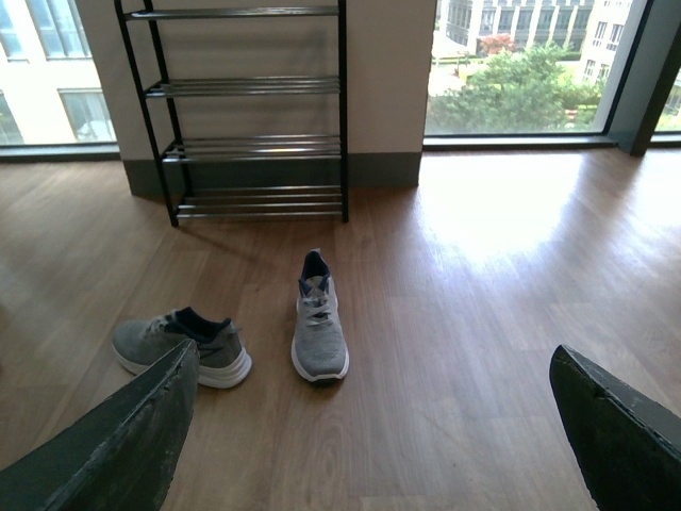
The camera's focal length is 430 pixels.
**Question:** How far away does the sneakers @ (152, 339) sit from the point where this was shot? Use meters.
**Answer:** The camera is 0.726 m from the sneakers @ (152, 339).

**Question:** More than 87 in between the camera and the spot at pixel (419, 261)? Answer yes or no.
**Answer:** no

